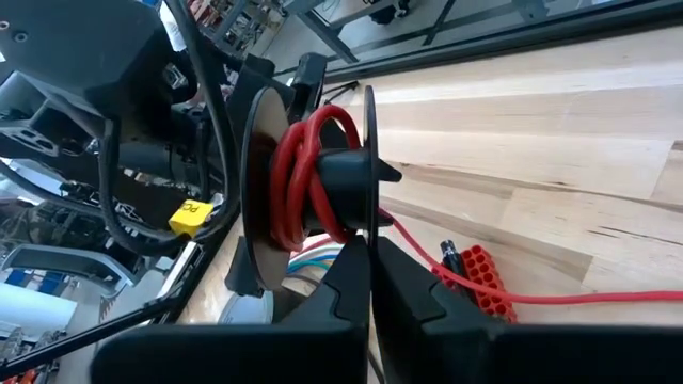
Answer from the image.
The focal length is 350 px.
In the comparison between the spot at pixel (446,212) and the spot at pixel (70,85), the closer to the camera is the spot at pixel (70,85).
The scene depth at the spot at pixel (75,36) is 0.15 metres.
From where the picture was taken, the spot at pixel (658,155) is about 0.22 metres away.
